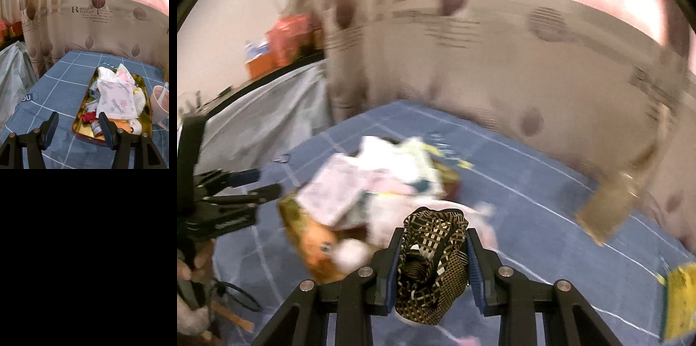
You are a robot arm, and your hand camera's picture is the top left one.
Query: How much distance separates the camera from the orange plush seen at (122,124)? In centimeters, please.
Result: Roughly 14.4 cm from the viewpoint.
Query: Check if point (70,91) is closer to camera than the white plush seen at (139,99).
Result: no
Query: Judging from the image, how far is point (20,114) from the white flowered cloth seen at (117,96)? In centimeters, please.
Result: Somewhere around 27.0 cm.
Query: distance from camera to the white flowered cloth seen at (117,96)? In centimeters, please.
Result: Maybe 16.1 cm.
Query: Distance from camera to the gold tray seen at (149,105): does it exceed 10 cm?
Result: yes
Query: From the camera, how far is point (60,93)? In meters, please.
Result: 0.279 m from the camera.
